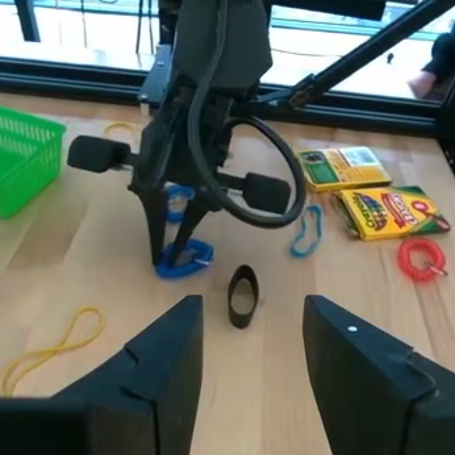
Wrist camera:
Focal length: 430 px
**Question:** remaining end effector advance to the coil at column 184, row 258? (in m)
**Answer:** 0.270 metres

**Question:** Whether the coil at column 184, row 258 is to the gripper's right. (yes/no)
**Answer:** No

